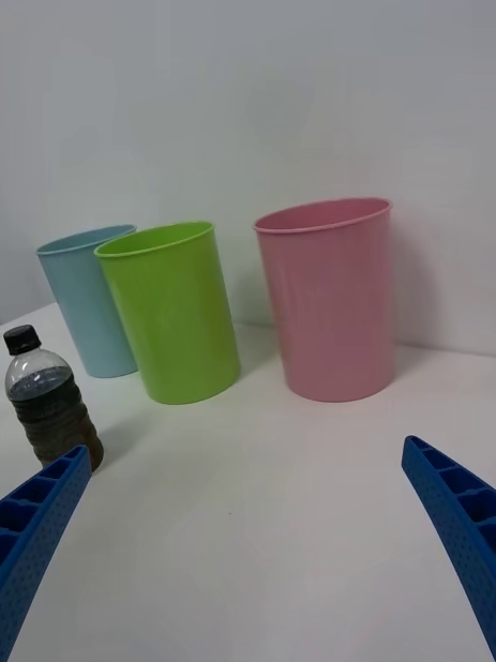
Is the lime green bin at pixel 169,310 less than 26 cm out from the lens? No.
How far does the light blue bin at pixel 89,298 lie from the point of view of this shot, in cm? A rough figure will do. ~65 cm.
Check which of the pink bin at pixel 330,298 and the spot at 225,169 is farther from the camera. The spot at 225,169.
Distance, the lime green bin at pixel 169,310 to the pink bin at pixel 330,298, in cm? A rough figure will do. ~20 cm.
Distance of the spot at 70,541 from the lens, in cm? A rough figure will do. ~40 cm.
